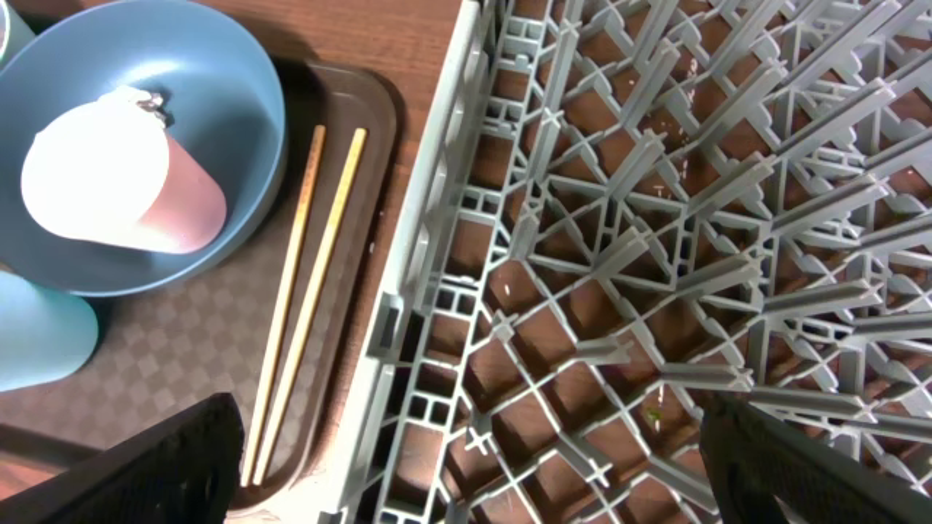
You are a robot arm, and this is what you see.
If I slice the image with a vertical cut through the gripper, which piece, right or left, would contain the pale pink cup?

left

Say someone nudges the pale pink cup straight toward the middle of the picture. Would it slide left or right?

right

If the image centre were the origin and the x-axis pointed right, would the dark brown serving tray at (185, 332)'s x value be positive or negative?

negative

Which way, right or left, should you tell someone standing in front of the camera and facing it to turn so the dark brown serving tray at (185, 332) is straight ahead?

right

